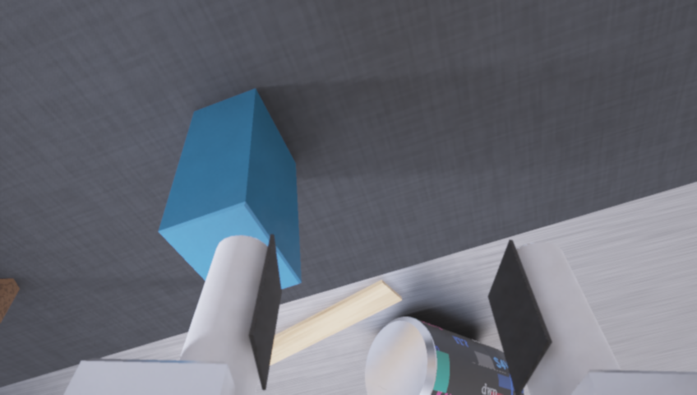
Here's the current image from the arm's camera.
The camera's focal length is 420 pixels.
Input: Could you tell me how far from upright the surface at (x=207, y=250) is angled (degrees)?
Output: 90 deg
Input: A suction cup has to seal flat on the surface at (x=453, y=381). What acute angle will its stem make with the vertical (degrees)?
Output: 56 deg
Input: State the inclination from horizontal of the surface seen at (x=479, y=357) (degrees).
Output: 88 deg
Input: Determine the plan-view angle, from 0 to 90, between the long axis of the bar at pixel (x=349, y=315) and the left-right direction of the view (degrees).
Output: 35 deg
